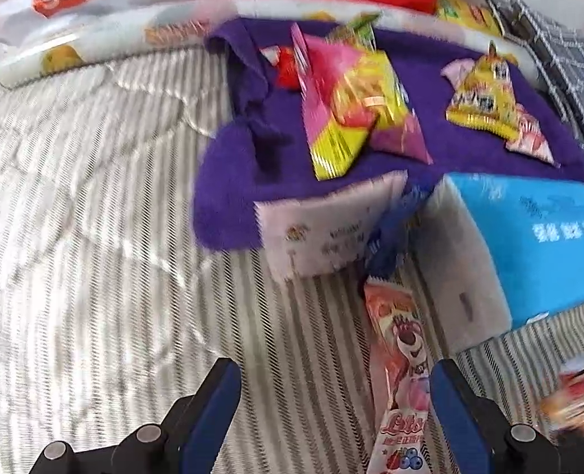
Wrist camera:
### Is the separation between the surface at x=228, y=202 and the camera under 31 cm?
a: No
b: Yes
b

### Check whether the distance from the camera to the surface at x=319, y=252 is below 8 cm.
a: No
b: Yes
a

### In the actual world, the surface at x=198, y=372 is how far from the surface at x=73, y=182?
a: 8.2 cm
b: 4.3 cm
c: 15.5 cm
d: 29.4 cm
c

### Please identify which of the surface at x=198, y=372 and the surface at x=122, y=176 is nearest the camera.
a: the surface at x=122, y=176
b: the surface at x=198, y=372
b

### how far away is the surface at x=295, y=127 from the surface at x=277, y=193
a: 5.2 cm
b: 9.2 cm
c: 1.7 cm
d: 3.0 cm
b

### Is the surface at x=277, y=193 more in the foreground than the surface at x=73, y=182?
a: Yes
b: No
a

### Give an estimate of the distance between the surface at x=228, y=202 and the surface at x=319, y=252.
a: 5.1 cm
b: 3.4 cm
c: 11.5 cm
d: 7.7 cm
a

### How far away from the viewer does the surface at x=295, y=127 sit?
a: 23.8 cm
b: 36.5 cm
a

